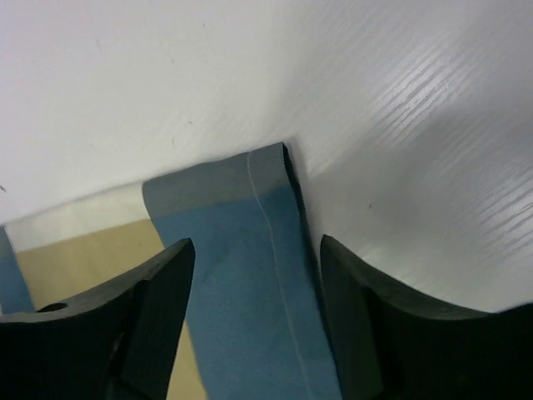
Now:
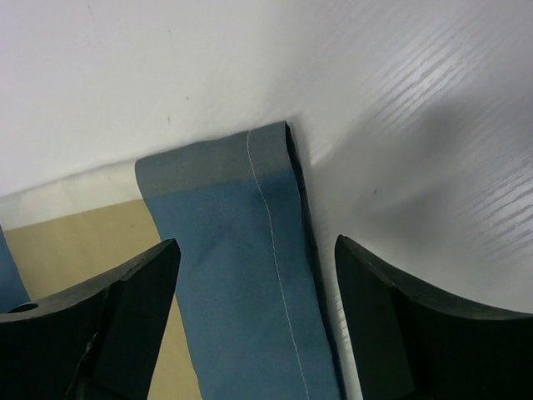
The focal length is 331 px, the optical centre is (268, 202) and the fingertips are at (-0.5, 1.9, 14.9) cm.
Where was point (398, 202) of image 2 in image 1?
[392, 215]
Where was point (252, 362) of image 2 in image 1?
[259, 375]
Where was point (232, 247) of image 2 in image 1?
[236, 263]
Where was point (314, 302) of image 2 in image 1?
[316, 314]
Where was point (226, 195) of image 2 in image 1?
[230, 213]
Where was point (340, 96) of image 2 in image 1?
[333, 117]
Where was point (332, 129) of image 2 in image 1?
[327, 148]
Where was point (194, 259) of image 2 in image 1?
[201, 275]
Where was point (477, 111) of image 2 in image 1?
[462, 126]
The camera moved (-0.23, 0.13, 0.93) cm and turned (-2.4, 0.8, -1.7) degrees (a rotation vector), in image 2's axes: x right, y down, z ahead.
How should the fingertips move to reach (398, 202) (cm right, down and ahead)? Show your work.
Match in image 1: (392, 215)
Lens distortion: small
Without the rotation = (392, 215) rotated by (2.4, -0.8, 1.7) degrees = (386, 205)
Shift in x = 386 − 398 = -12 px
Pixels from centre = 386 − 268 = 118 px
Depth = (focal length × move right − pixels from centre × move ahead) ÷ shift = (331 × (-0.23) − 118 × 0.93) ÷ (-12) = (-76.13 − 109.74) ÷ (-12) = -185.87 ÷ (-12) = 15.5 cm
Right of the camera = (x − centre x) × depth ÷ focal length = (398 − 268) × 15.5 ÷ 331 = 6.1 cm
Down from the camera = (y − centre y) × depth ÷ focal length = (202 − 202) × 15.5 ÷ 331 = 0.0 cm
Offset = (right, down, depth) − fingertips = (6.1, 0.0, 15.5) − (-0.5, 1.9, 14.9) = (6.6, -1.9, 0.6) cm
Between the fingers? no
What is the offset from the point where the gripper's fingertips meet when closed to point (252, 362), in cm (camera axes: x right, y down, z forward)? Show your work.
Match in image 1: (259, 375)
Lens distortion: small
Without the rotation = (259, 375) rotated by (2.4, -0.8, 1.7) degrees = (250, 357)
Shift in y = 357 − 362 = -5 px, too small to triangulate
Depth by eye ≈ 21.7 cm
Right of the camera = (x − centre x) × depth ÷ focal length = (252 − 268) × 21.7 ÷ 331 = -1.0 cm
Down from the camera = (y − centre y) × depth ÷ focal length = (362 − 202) × 21.7 ÷ 331 = 10.5 cm
Offset = (right, down, depth) − fingertips = (-1.0, 10.5, 21.7) − (-0.5, 1.9, 14.9) = (-0.5, 8.6, 6.8) cm
Between the fingers? no
